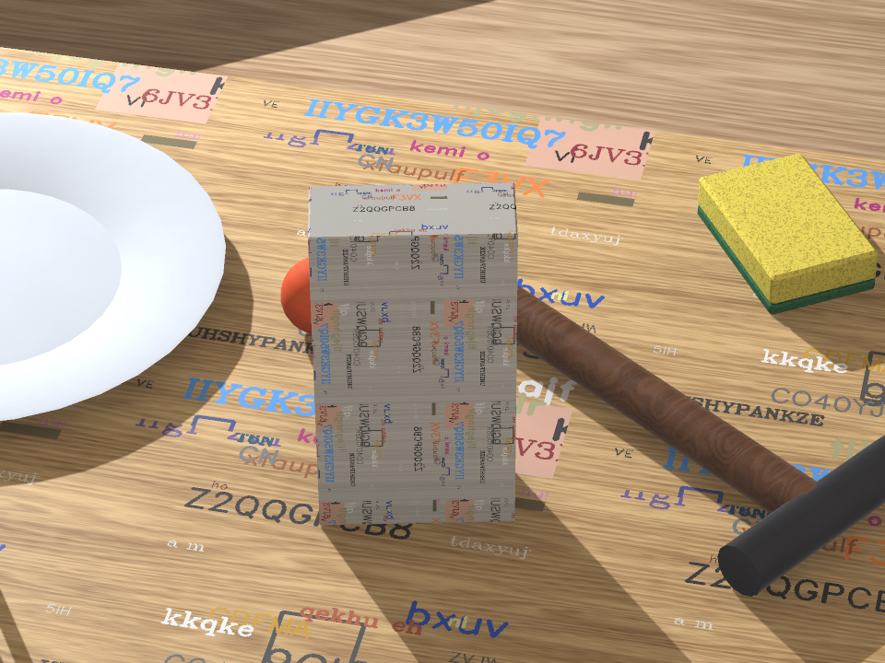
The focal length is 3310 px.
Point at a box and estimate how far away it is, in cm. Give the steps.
Pixel: (414, 352)
Endpoints: (313, 355), (516, 352)
Size in pixels = sqrt((516 - 313)^2 + (355 - 352)^2) = 203 px
Actual size: about 9.2 cm
Distance = focal length * actual size / size in pixels = 3310 * 9.2 / 203 = 150.0 cm
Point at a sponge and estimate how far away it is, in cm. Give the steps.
Pixel: (786, 233)
Endpoints: (738, 268), (836, 198)
Size in pixels = sqrt((836 - 738)^2 + (268 - 198)^2) = 120 px
Actual size: about 6.4 cm
Distance = focal length * actual size / size in pixels = 3310 * 6.4 / 120 = 176.5 cm
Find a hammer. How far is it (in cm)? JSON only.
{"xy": [715, 450], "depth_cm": 156.8}
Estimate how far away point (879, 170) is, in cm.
177.1
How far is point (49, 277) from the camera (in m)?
1.699
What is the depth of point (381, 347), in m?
1.491
